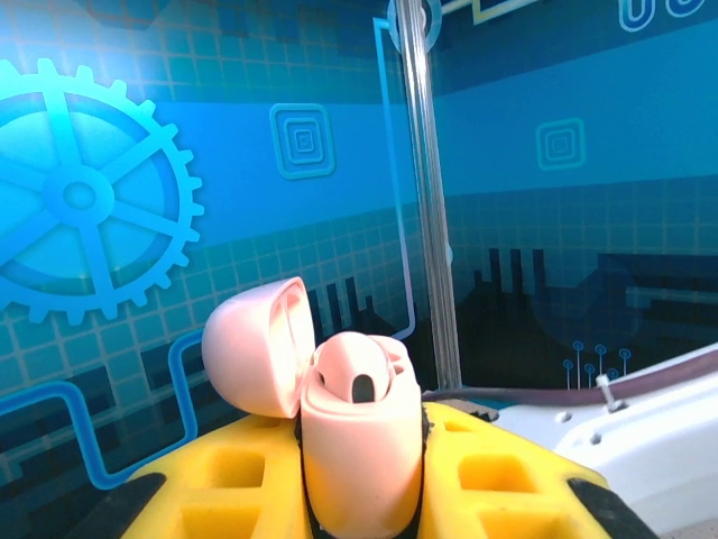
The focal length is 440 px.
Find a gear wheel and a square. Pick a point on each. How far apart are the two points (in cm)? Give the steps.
Gear wheel: pixel (83, 213), depth ≈ 49.6 cm
Square: pixel (559, 139), depth ≈ 69.9 cm
Difference across the image ≈ 65.5 cm
Depth difference = 69.9 − 49.6 = 20.3 cm
Total distance = √(difference across the image² + depth difference²) = √(65.5² + 20.3²) = 68.6 cm
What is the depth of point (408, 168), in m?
0.870
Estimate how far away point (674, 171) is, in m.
0.600
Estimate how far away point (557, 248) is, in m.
0.744
